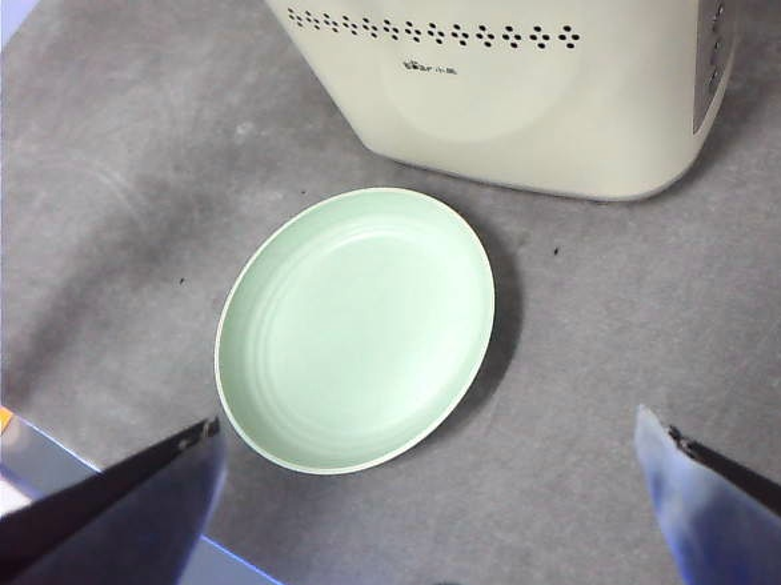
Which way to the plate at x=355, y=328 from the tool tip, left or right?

To reach the plate at x=355, y=328, the hand has to go left.

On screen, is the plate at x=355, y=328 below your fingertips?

No.

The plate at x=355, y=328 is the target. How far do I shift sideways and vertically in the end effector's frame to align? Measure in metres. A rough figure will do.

Aligning the claw with the plate at x=355, y=328 in the tool frame takes 0.06 metres to the left and 0.08 metres down.

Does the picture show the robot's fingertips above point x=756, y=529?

Yes.

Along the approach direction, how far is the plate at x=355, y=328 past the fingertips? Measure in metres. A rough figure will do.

In the gripper's forward direction, the gap from the tips to the plate at x=355, y=328 measures 0.27 metres.

